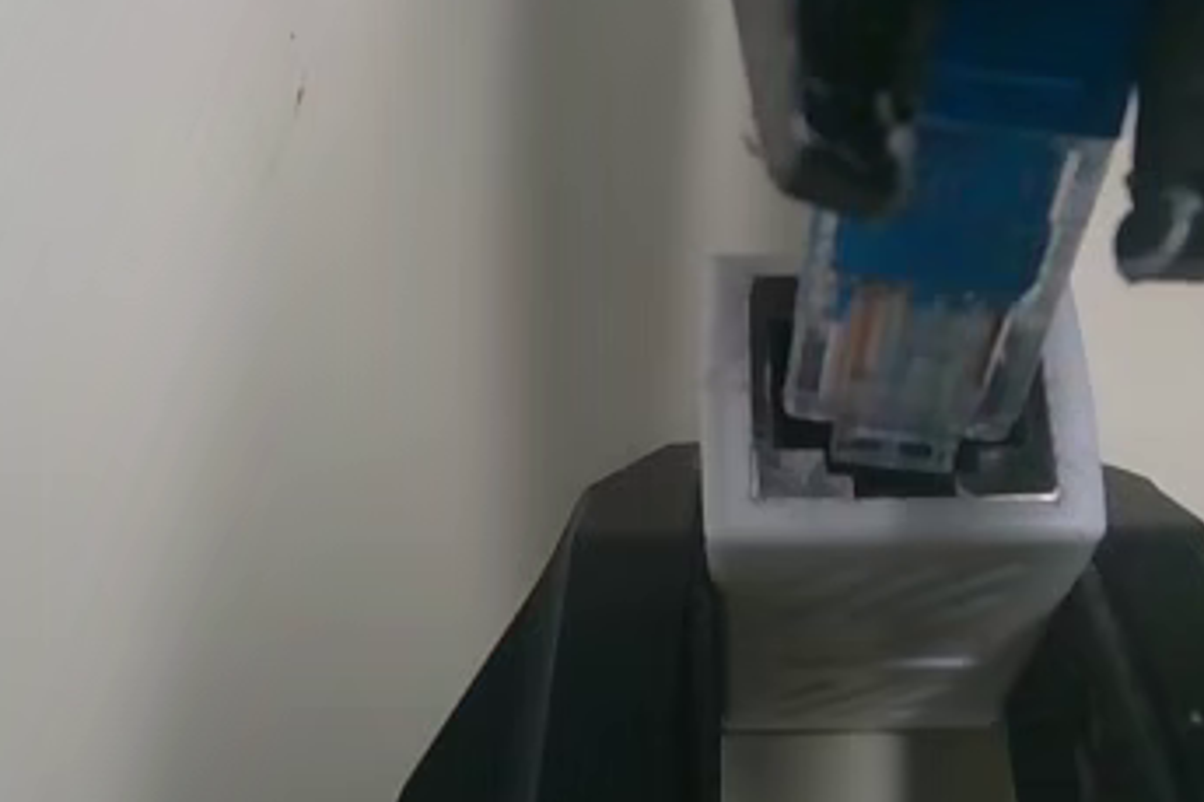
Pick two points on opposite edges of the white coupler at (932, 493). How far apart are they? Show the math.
True span ≈ 2.1 cm
Endpoints: (701, 493), (1104, 493)
Apparent span = 1104 − 701 = 403 px
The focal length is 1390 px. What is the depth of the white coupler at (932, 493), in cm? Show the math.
Distance = focal length × true span / apparent span = 1390 × 2.1 / 403 = 7.2 cm
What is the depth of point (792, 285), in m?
0.076
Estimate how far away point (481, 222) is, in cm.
11.5
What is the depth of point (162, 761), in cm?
9.5
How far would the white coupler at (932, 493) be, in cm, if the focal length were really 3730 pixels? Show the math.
Distance = focal length × true span / apparent span = 3730 × 2.1 / 403 = 19.4 cm
